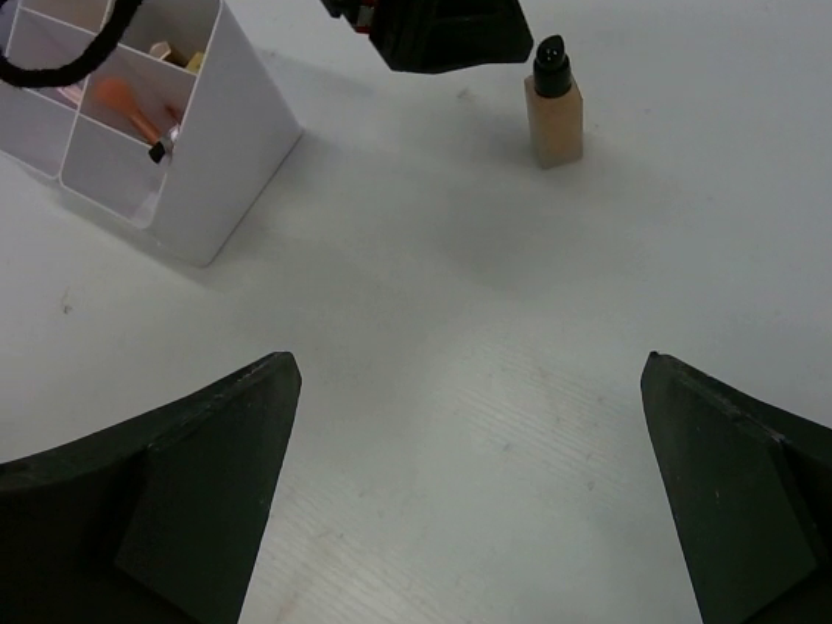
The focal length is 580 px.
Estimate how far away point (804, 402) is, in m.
0.330
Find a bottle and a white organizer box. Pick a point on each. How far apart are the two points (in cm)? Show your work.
Bottle: pixel (554, 100), depth ≈ 36.0 cm
White organizer box: pixel (187, 200), depth ≈ 39.2 cm
Offset across the image ≈ 25.1 cm
Depth offset = 39.2 - 36.0 = 3.2 cm
Distance = sqrt(offset across the image^2 + depth offset^2) = sqrt(25.1^2 + 3.2^2) = 25.3 cm
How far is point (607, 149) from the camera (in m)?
0.418
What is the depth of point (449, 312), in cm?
39.1
